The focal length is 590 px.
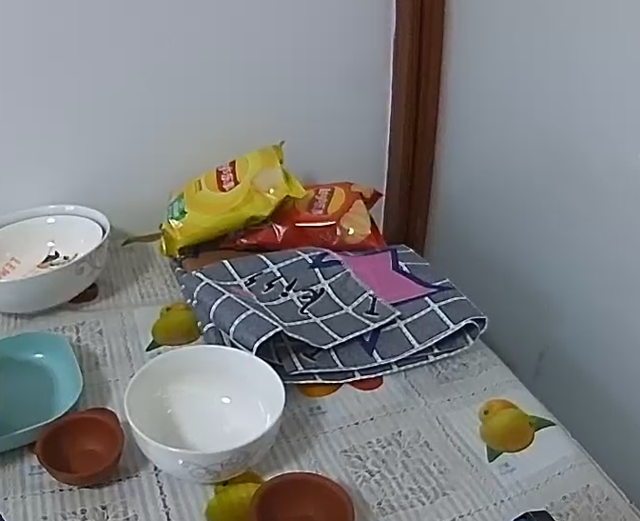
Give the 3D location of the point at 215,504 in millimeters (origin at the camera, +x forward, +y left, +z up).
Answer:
(403, 76, -180)

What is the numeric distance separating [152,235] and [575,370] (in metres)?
0.57

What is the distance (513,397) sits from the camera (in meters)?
0.53

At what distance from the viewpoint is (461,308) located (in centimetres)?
57.0

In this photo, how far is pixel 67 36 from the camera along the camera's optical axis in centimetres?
63.6

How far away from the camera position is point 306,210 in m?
0.72

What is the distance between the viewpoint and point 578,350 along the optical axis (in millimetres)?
626

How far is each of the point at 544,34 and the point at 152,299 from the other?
540 millimetres

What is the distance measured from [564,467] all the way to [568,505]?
4.2cm

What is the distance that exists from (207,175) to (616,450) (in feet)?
1.92

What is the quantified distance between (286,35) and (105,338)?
462 mm

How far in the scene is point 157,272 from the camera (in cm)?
69.6

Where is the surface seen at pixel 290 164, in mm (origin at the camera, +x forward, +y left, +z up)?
(844, 41, 140)

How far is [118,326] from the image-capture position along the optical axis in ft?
1.94

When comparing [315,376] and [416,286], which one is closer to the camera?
[315,376]

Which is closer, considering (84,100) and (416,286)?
(416,286)

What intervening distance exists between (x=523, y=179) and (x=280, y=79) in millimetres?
346

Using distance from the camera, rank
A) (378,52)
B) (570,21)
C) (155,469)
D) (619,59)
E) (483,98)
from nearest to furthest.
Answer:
(155,469)
(619,59)
(570,21)
(483,98)
(378,52)

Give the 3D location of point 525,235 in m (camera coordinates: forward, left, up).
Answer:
(0.694, -0.254, 0.036)

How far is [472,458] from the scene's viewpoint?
0.46m

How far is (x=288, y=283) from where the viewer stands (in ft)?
2.00

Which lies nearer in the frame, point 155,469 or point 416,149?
point 155,469

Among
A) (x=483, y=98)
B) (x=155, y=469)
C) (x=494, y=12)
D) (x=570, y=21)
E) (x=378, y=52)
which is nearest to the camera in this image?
(x=155, y=469)
